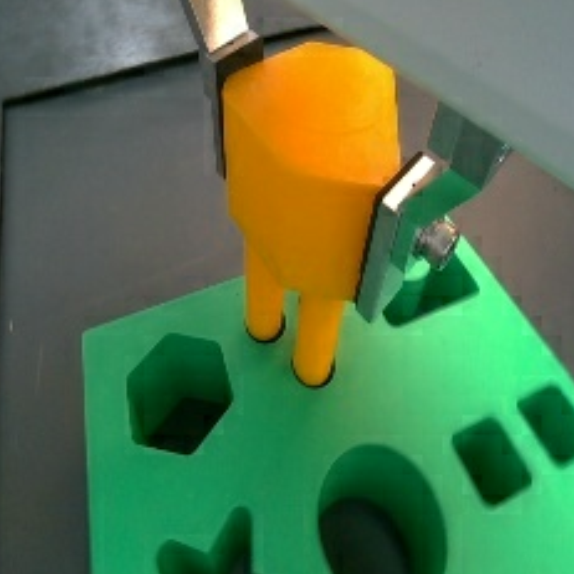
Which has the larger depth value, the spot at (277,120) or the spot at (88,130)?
the spot at (88,130)
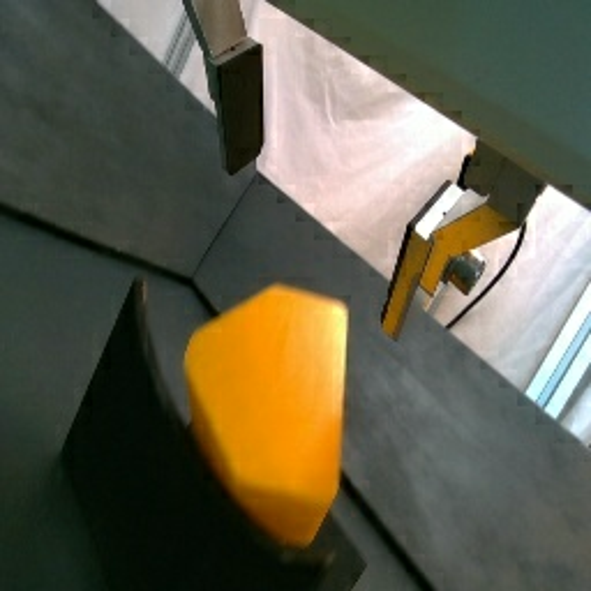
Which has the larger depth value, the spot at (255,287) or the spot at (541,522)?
the spot at (255,287)
